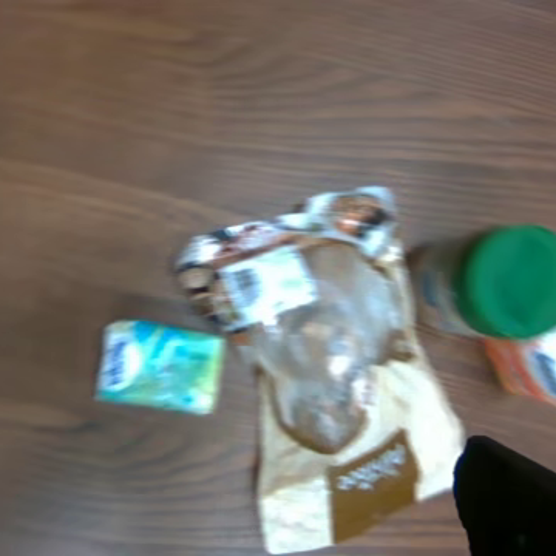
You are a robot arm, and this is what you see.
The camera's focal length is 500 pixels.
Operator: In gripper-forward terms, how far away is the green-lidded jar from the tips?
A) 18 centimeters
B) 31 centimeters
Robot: A
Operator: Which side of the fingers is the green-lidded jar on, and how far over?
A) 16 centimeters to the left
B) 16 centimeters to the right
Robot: B
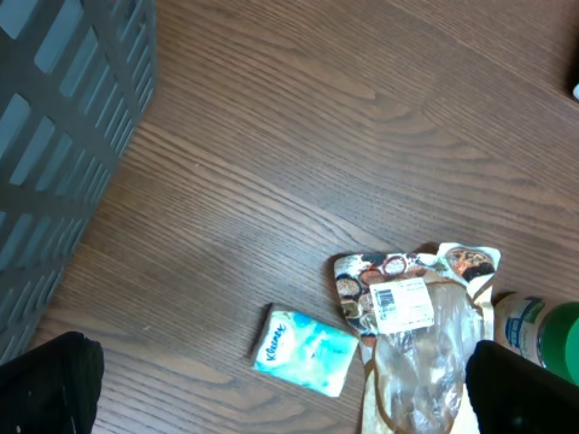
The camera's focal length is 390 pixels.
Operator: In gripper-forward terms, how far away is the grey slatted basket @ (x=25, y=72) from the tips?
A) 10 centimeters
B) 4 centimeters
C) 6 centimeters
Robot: C
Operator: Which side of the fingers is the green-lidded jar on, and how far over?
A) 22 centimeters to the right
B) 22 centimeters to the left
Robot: A
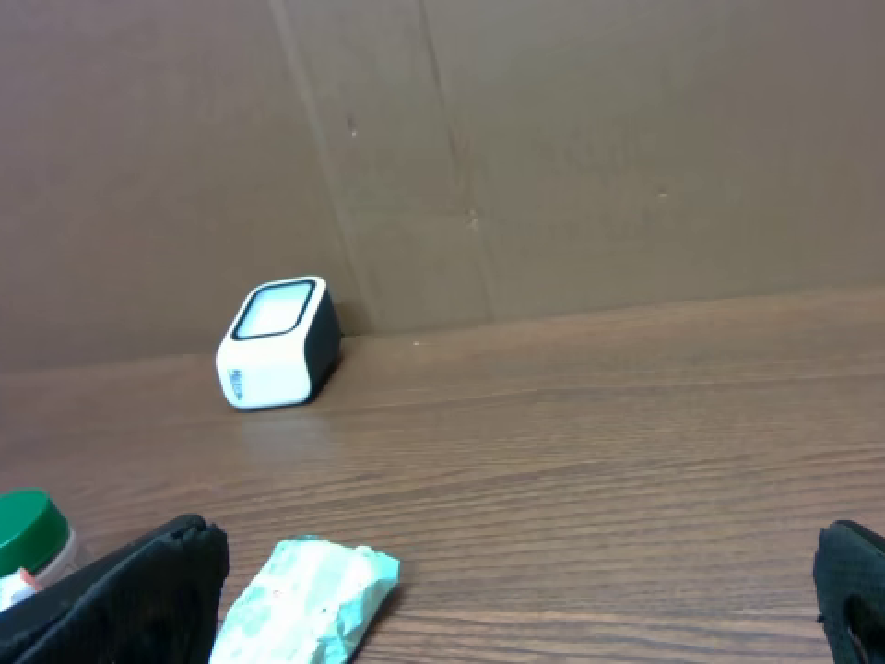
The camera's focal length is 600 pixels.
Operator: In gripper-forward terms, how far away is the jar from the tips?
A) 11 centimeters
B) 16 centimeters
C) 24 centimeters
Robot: B
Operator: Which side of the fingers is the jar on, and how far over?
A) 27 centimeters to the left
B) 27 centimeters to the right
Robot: A
